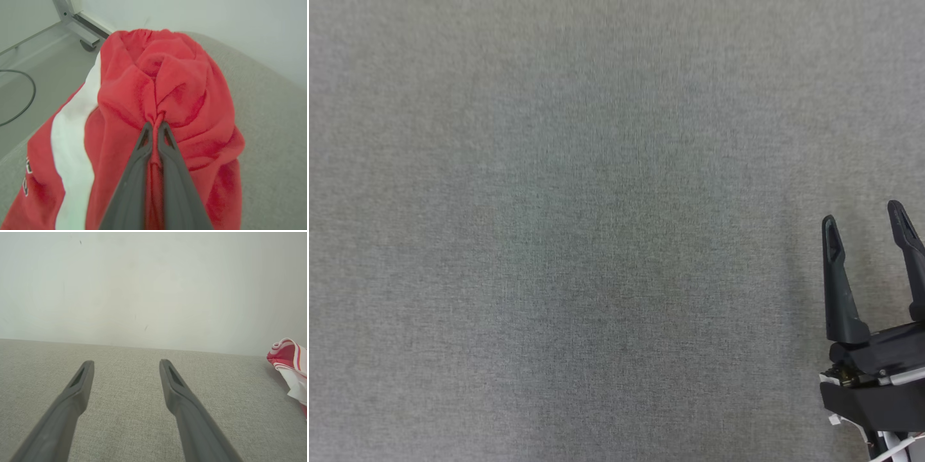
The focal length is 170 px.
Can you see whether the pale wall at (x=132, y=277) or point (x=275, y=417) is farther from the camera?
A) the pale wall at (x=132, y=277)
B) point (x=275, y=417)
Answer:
A) the pale wall at (x=132, y=277)
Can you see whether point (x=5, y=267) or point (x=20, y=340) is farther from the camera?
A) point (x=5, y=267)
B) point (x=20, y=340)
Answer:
A) point (x=5, y=267)
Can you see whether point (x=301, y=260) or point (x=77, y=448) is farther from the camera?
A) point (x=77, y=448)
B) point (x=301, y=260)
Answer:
B) point (x=301, y=260)
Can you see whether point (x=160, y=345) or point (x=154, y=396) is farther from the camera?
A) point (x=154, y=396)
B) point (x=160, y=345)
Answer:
B) point (x=160, y=345)
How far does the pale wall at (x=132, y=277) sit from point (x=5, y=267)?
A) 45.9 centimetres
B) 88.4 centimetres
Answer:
A) 45.9 centimetres
